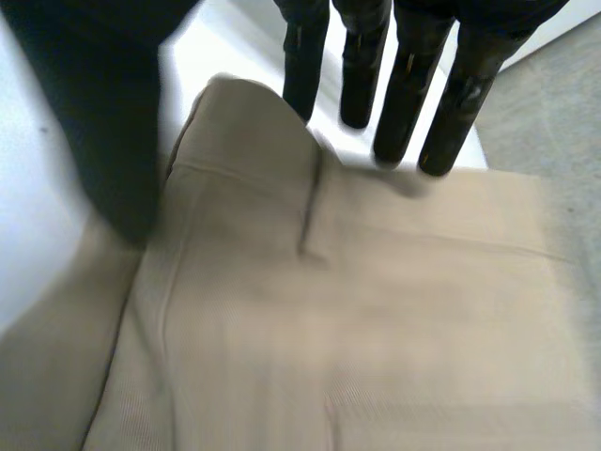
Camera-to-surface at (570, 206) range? 609 mm
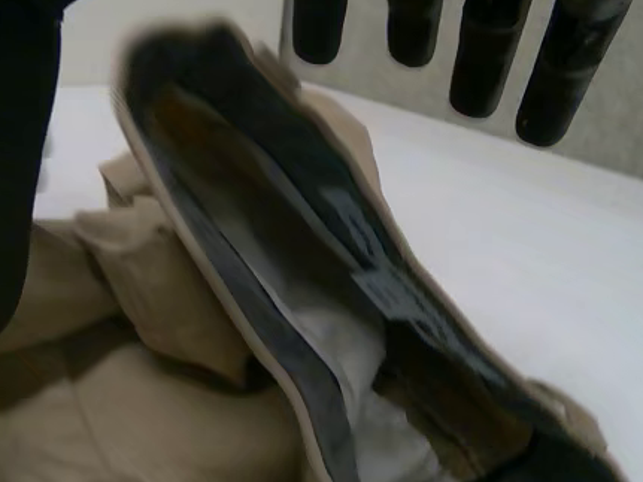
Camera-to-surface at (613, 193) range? 598 mm
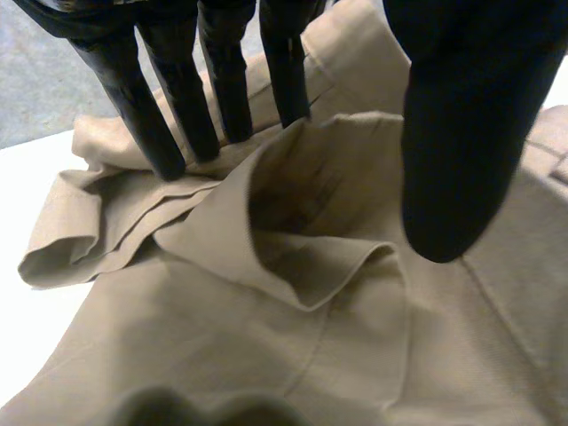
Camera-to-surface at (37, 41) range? 591 mm
